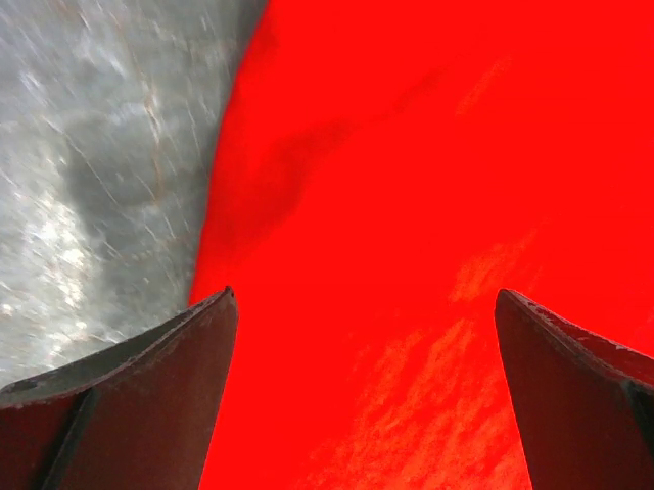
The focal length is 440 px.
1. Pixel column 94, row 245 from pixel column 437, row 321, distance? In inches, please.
6
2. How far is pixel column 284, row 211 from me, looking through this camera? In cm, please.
18
